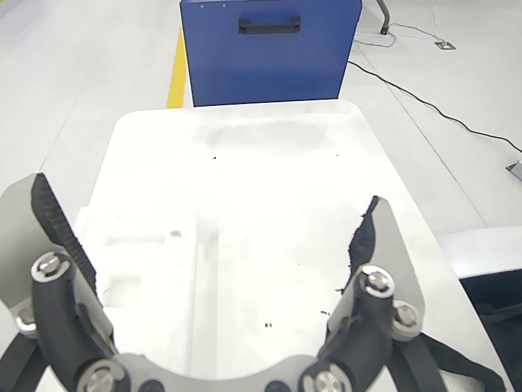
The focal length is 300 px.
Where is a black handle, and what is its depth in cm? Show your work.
Location: (245, 28)
Edges: (238, 26), (300, 24)
Apparent span = √((300 − 238)² + (26 − 24)²) = 62 px
Actual span ≈ 14.1 cm
Depth = focal length × actual span / apparent span = 300 × 14.1 / 62 = 68.2 cm
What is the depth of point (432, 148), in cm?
151.0
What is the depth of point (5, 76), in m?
2.18
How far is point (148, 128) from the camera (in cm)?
71.1
